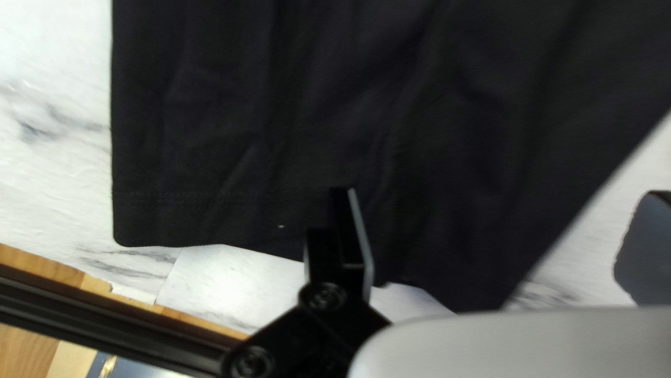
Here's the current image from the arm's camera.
<question>By how much does the camera's distance to pixel column 235, row 297 exceed its distance to pixel column 15, row 220?</question>
<answer>Around 42 millimetres.</answer>
<question>Work out how far pixel column 421, row 274 is from pixel column 586, row 229.</question>
<answer>Around 82 millimetres.</answer>
<question>I'd like the distance from the camera to pixel column 421, row 274.</question>
<answer>Around 256 millimetres.</answer>
<question>Could you figure out which of pixel column 207, row 17 and pixel column 182, row 322 is farther away?</question>
<answer>Pixel column 182, row 322.</answer>
